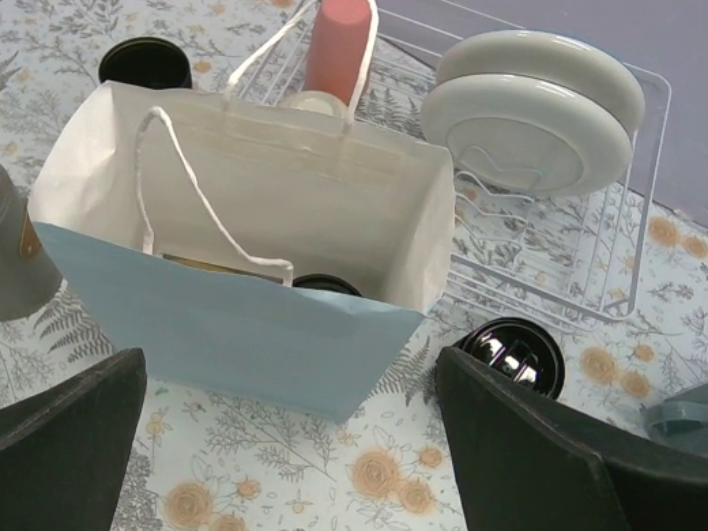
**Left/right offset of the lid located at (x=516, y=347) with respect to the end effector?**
The left-right offset of the lid located at (x=516, y=347) with respect to the end effector is 19.8 cm to the right.

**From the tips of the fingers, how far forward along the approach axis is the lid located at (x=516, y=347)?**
The fingertips would draw even with the lid located at (x=516, y=347) after a forward move of 18.7 cm.

